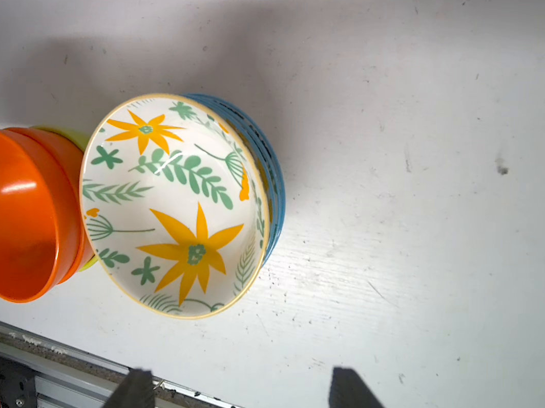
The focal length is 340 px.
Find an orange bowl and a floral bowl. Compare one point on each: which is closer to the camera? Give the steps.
Orange bowl: at (19, 240), depth ≈ 28.9 cm
Floral bowl: at (172, 193), depth ≈ 24.3 cm
Comparison: 24.3 < 28.9
Answer: floral bowl
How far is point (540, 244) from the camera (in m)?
0.216
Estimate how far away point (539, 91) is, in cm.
20.0
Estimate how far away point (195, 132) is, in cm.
21.6
